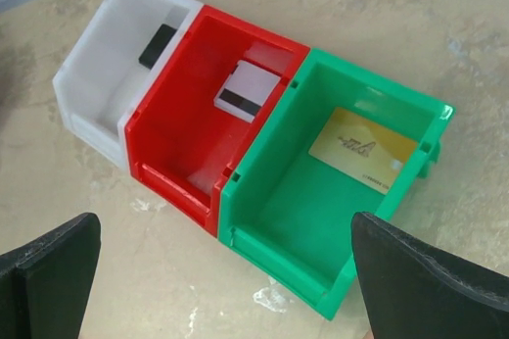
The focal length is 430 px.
Q1. Would shoving the gold card at (357, 147) rightward bring it closer to the middle of the picture?
A1. no

Q2. To find the gold card at (357, 147) in a copy of this photo rotated 180 degrees, should you look on the right or left?
A2. left

